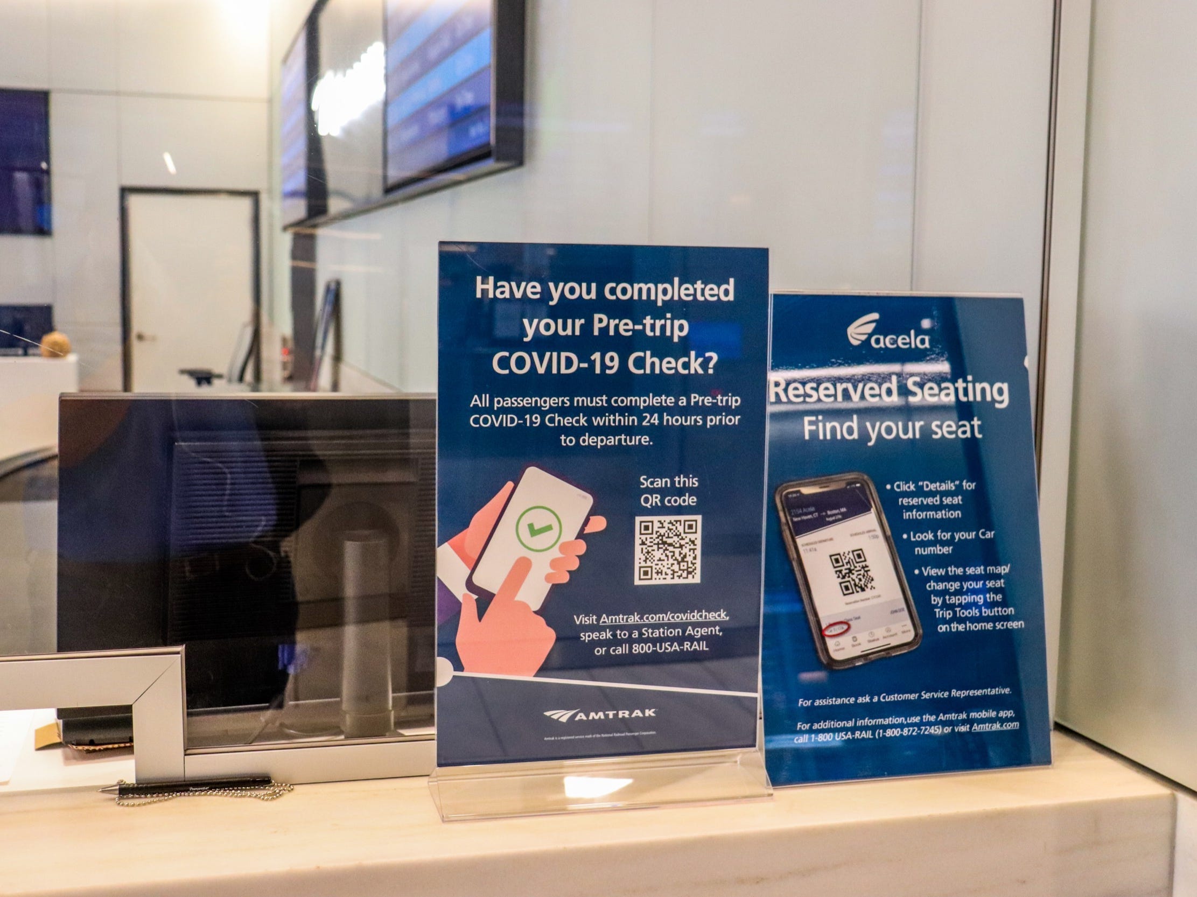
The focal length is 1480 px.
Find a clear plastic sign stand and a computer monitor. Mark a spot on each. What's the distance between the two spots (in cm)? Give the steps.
Clear plastic sign stand: pixel (599, 783), depth ≈ 138.2 cm
Computer monitor: pixel (255, 558), depth ≈ 144.6 cm
Difference in the image plane ≈ 39.4 cm
Depth difference = 144.6 − 138.2 = 6.4 cm
Total distance = √(difference in the image plane² + depth difference²) = √(39.4² + 6.4²) = 39.9 cm
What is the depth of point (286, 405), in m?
1.450
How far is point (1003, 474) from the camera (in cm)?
148.6
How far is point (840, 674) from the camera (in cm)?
143.7
